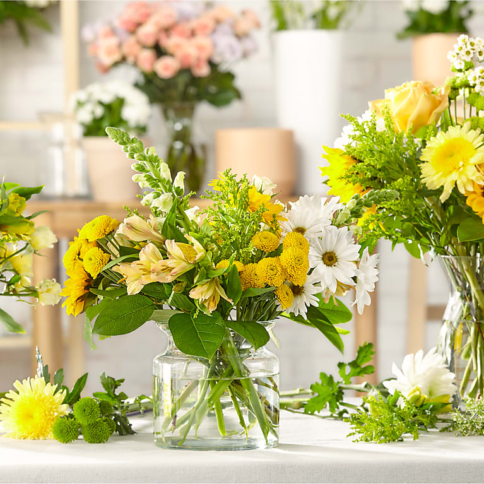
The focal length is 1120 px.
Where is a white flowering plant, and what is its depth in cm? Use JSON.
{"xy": [110, 108], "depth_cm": 230.1}
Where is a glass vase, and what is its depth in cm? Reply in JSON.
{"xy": [216, 397], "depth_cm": 134.1}
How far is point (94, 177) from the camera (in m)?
2.293
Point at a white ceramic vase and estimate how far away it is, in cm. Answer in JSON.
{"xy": [308, 96], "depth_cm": 233.7}
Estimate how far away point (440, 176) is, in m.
1.391
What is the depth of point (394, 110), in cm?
143.5
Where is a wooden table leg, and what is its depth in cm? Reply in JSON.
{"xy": [47, 313], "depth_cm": 221.8}
